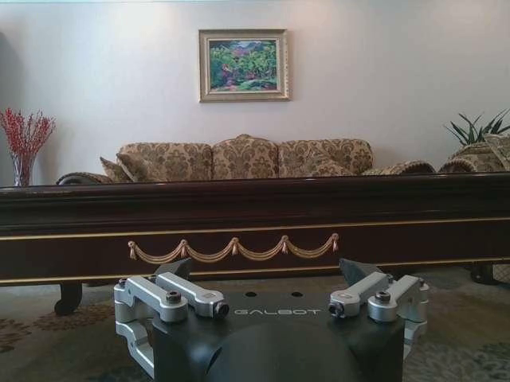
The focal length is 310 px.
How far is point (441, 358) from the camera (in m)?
0.84
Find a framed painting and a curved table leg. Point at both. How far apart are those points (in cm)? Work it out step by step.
Framed painting: pixel (243, 61), depth ≈ 262.0 cm
Curved table leg: pixel (69, 300), depth ≈ 126.6 cm
Difference across the image ≈ 169.4 cm
Depth difference = 262.0 − 126.6 = 135.4 cm
Distance = √(difference across the image² + depth difference²) = √(169.4² + 135.4²) = 216.9 cm
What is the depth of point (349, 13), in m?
2.68
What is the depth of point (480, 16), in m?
2.71
